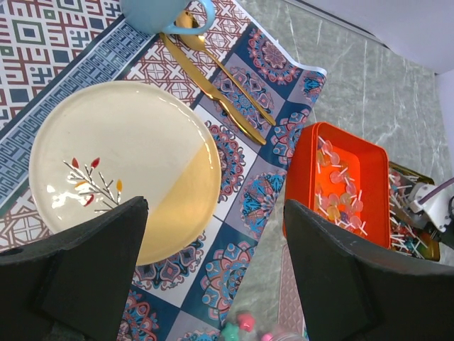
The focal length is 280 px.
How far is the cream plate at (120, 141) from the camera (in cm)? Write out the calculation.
Actual size ≈ 20.6 cm
Edges: (38, 134), (215, 201)
Apparent size = √((215 - 38)² + (201 - 134)²) = 189 px
Distance from the camera = focal length × actual size / apparent size = 280 × 20.6 / 189 = 30.5 cm
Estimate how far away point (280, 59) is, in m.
0.47
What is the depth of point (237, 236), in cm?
37.5
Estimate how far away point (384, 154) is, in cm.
49.5
